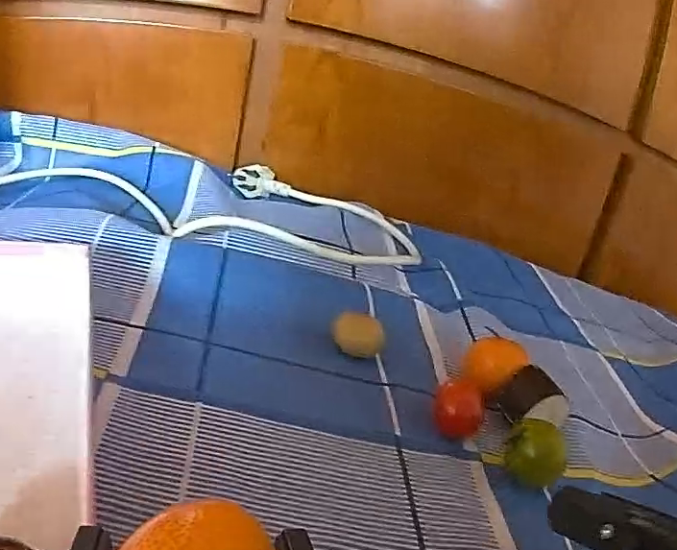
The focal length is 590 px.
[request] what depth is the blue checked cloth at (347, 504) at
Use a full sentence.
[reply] The blue checked cloth at (347, 504) is at a depth of 21.7cm.
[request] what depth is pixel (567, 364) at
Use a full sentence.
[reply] Pixel (567, 364) is at a depth of 40.9cm.
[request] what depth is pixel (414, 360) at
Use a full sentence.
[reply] Pixel (414, 360) is at a depth of 34.2cm.
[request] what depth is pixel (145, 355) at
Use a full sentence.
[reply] Pixel (145, 355) is at a depth of 26.5cm.
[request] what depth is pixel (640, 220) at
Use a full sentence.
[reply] Pixel (640, 220) is at a depth of 61.7cm.
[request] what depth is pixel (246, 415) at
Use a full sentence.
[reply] Pixel (246, 415) is at a depth of 24.9cm.
